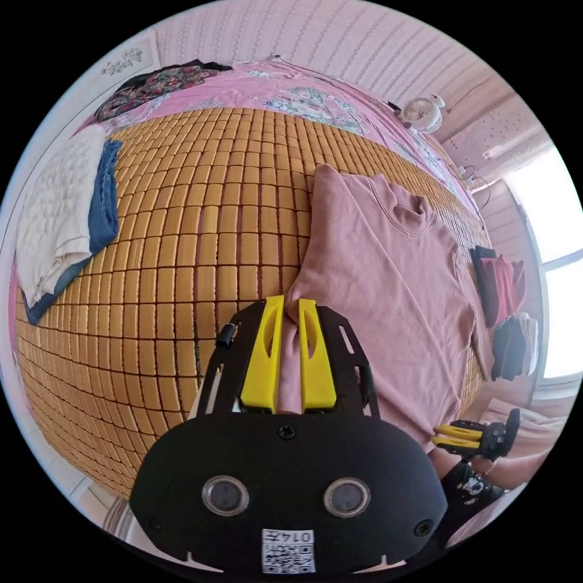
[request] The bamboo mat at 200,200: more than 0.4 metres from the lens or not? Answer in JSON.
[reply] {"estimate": false}
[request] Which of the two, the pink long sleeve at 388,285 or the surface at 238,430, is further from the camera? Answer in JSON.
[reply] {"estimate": "pink long sleeve at 388,285"}
